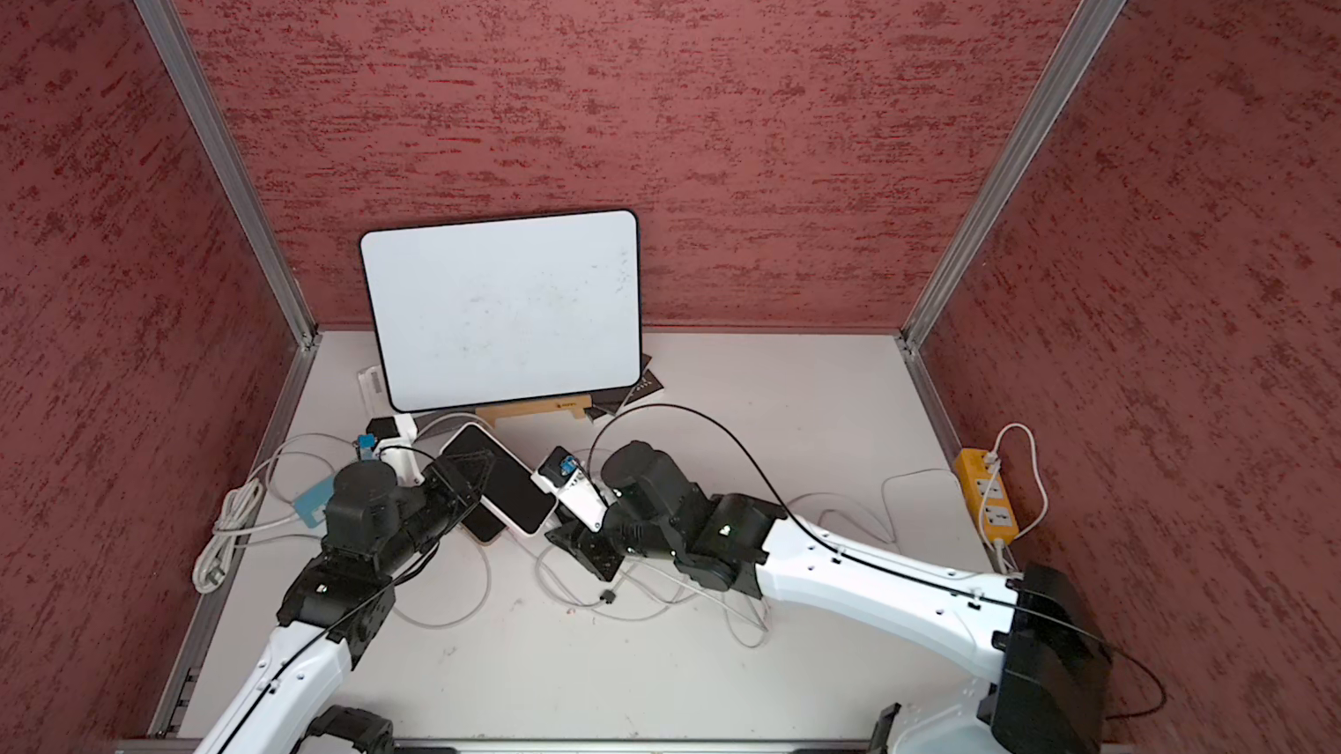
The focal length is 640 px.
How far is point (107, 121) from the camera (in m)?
0.751
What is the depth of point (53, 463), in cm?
67.8
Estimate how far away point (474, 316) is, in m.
0.991
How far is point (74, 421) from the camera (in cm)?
70.4
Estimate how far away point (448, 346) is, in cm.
100.6
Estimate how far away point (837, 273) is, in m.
1.171
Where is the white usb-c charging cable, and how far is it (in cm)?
(486, 563), 93.5 cm
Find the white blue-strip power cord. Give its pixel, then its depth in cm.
(244, 497), 99.9 cm
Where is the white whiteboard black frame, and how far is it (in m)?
(486, 309), 0.992 m
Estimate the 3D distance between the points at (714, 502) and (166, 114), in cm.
87.4
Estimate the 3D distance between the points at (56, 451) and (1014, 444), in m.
1.271
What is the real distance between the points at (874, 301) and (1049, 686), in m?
0.924
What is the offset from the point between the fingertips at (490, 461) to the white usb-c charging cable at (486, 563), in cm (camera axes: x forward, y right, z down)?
15.8, -2.8, 16.8
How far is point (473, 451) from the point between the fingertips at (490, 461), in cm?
2.6
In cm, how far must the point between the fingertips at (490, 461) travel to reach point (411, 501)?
12.7
